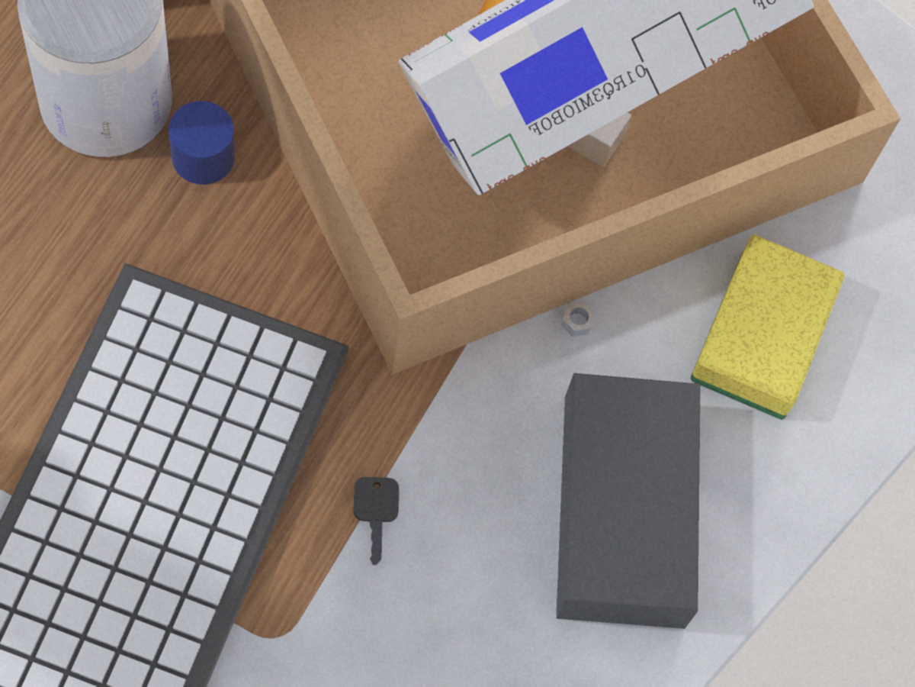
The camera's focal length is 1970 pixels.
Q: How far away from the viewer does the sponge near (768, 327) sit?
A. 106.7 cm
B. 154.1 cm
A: A.
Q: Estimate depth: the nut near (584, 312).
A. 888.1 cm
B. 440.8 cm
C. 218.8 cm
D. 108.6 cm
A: D.
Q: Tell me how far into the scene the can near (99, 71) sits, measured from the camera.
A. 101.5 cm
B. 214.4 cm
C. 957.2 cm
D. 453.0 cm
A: A.
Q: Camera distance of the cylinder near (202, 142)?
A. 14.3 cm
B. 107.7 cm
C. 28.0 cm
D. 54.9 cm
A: B.
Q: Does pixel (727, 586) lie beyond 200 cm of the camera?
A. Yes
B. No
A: B.
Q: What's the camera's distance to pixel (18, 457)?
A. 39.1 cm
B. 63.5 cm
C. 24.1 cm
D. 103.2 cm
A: D.
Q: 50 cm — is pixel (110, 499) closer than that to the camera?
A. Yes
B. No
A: B.
